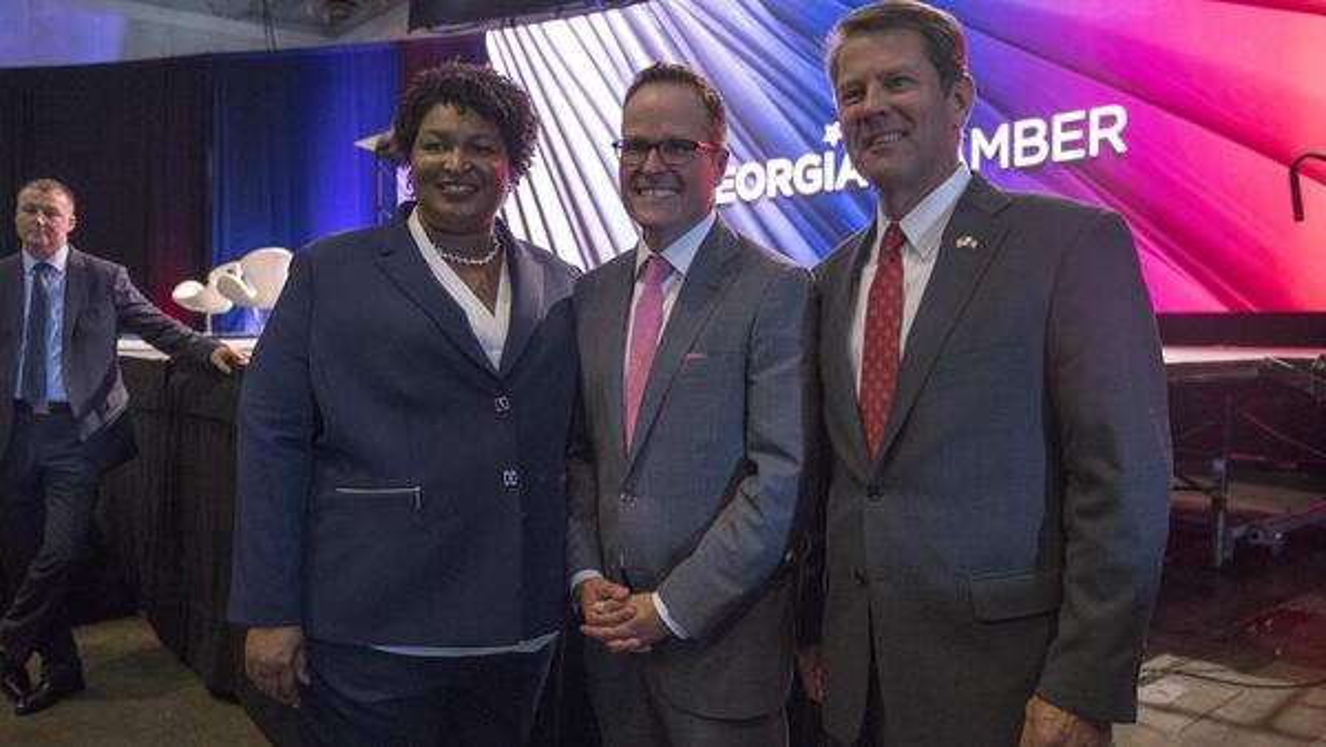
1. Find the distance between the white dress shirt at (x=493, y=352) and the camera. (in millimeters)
It's 1777 mm away.
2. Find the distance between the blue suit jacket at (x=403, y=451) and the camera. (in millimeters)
It's 1698 mm away.
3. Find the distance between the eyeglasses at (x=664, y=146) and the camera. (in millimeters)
It's 1751 mm away.
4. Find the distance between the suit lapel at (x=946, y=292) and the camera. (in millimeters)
It's 1559 mm away.
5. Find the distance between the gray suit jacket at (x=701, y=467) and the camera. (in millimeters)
It's 1682 mm away.
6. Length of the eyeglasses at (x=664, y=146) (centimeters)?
Roughly 15.1 cm at its longest.
